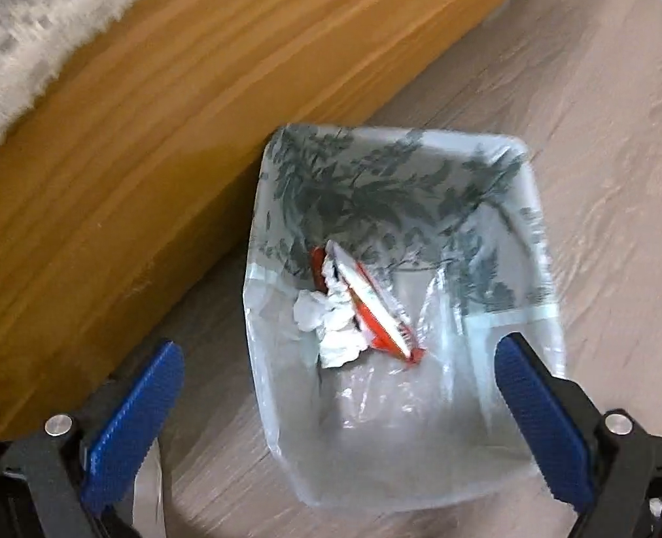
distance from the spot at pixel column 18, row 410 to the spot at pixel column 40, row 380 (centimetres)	4.4
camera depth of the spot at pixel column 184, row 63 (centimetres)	16.6
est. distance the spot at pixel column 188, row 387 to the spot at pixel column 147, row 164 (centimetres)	30.5
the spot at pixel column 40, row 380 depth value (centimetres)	25.5
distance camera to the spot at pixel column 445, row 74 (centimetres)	53.8
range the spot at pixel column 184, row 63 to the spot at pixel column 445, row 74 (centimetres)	48.4
